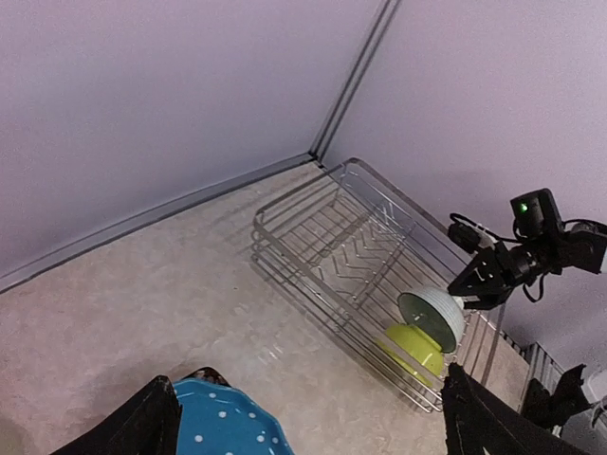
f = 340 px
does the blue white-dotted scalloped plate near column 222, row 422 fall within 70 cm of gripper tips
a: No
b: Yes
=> b: Yes
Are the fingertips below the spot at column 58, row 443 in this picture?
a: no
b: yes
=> a: no
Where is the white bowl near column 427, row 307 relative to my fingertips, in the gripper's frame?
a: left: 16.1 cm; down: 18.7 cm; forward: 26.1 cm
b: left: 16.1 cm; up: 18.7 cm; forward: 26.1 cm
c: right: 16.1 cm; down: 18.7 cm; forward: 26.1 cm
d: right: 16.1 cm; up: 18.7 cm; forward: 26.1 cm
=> c: right: 16.1 cm; down: 18.7 cm; forward: 26.1 cm
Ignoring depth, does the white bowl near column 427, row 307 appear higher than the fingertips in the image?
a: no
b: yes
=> b: yes
